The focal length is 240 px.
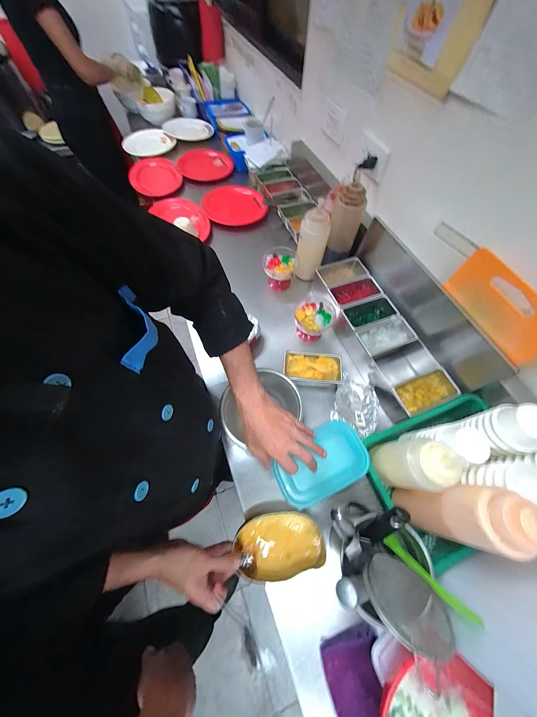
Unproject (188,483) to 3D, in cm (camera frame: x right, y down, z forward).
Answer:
(-11.8, 18.5, 35.1)

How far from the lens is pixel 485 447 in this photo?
0.38m

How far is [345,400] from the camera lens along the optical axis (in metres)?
0.58

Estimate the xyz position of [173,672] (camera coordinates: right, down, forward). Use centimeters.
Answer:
(-14.5, 47.8, 36.2)

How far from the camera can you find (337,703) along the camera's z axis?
364mm

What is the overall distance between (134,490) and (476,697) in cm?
55.2

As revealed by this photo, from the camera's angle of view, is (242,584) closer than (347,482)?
No

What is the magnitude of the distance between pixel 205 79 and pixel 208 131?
20.8 centimetres

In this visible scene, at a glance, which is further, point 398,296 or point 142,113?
point 142,113

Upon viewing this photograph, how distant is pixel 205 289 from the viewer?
0.37 meters

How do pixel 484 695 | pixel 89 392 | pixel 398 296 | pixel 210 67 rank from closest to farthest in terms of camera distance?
pixel 89 392, pixel 484 695, pixel 398 296, pixel 210 67

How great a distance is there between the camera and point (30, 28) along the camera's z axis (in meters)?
0.90

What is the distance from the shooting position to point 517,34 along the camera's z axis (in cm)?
34.3

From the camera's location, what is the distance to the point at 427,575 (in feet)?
1.14

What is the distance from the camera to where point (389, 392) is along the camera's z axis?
0.57 metres

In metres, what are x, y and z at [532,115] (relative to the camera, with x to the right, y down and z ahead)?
(0.442, -0.407, 0.398)

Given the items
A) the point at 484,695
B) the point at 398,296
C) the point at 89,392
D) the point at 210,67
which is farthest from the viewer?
the point at 210,67

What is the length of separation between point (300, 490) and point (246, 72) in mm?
1599

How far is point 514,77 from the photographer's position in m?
0.36

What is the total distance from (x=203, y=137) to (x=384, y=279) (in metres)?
1.18

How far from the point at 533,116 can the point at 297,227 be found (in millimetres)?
531

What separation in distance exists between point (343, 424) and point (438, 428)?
0.568ft

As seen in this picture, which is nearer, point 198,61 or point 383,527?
point 383,527
